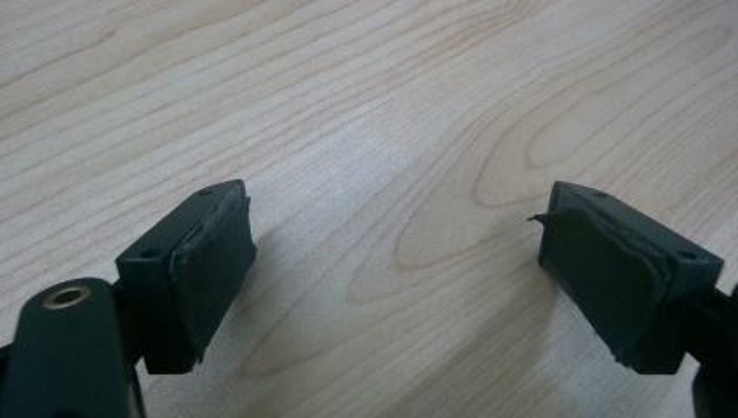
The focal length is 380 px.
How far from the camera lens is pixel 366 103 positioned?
0.404 ft

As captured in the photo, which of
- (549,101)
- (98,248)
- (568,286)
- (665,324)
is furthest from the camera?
(549,101)

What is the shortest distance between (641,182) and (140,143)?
153 millimetres

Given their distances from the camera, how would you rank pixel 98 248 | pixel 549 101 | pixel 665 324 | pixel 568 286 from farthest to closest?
pixel 549 101 → pixel 98 248 → pixel 568 286 → pixel 665 324

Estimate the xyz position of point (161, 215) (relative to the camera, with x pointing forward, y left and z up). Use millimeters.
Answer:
(107, 59, -2)

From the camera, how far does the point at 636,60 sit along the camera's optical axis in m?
0.13

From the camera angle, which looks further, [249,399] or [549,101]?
[549,101]

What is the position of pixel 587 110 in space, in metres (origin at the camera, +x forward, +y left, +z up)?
(0.123, -0.072, 0.032)

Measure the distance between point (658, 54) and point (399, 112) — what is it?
0.320ft

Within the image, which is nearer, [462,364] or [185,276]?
[185,276]

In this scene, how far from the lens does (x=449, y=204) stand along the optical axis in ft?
0.35

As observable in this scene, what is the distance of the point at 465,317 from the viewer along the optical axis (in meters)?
0.10

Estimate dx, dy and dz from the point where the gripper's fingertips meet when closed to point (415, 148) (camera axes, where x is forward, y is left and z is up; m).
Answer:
(0.004, -0.004, 0.021)

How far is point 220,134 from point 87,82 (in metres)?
0.05

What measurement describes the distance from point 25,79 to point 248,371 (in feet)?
0.41

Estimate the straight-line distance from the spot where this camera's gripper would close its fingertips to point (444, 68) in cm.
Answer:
5.6

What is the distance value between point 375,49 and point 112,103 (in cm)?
8.9

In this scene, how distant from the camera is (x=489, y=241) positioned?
0.10 meters

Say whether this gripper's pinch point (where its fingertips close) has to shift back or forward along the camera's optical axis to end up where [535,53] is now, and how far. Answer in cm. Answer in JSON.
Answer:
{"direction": "forward", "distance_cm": 2.2}

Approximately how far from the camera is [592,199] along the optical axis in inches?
3.02

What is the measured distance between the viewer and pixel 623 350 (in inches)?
2.58

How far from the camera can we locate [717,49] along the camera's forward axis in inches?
5.33

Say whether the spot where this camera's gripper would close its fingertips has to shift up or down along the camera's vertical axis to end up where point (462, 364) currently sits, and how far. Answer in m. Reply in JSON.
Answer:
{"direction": "down", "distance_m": 0.035}

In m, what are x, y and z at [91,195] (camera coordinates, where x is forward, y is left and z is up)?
(0.108, 0.080, 0.004)

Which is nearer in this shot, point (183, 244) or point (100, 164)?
point (183, 244)

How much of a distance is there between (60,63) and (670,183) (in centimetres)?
20.2

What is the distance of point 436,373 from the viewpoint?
9.0 cm
